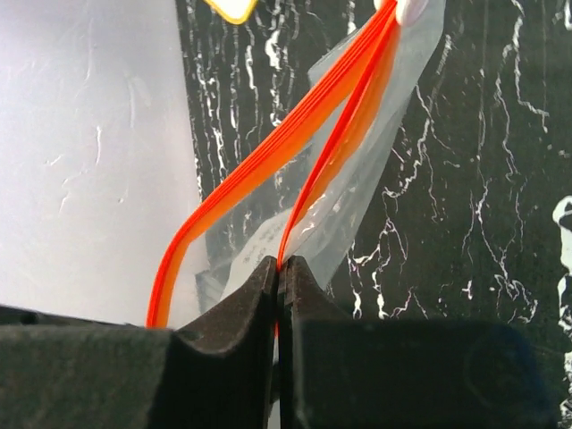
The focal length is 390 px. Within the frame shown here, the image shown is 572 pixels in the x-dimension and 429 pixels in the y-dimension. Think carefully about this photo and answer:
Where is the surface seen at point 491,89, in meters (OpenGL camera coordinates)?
(0.142, 0.086, -0.262)

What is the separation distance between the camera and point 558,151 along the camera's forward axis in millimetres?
235

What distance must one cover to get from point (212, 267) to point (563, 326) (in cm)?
57.1

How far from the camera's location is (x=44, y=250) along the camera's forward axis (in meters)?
0.60

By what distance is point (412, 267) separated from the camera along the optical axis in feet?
1.13

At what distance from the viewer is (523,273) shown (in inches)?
10.50

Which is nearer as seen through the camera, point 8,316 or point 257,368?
point 257,368

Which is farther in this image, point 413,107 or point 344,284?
point 344,284

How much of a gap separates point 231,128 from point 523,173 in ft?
1.29

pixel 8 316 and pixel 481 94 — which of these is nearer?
pixel 8 316

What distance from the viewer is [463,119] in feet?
0.93

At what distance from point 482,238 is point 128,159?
21.90 inches

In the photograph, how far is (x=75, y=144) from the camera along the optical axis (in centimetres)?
60.1

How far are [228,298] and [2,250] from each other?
2.016ft

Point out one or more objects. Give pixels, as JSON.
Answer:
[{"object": "orange-red zipper", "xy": [329, 142]}]

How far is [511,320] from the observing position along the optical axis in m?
0.28

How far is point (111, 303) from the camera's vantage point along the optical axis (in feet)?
2.21

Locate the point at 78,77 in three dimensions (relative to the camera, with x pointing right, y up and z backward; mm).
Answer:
(-309, 205, -589)
